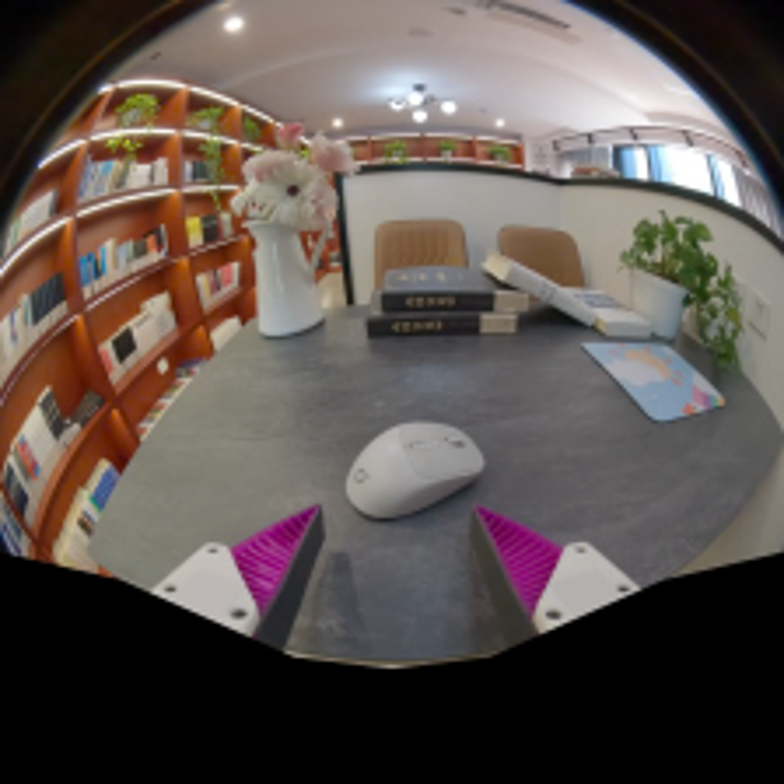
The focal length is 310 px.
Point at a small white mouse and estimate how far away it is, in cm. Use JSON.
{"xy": [411, 467], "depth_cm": 20.3}
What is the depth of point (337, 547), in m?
0.190
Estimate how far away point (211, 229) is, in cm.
164.2
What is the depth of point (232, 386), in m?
0.378
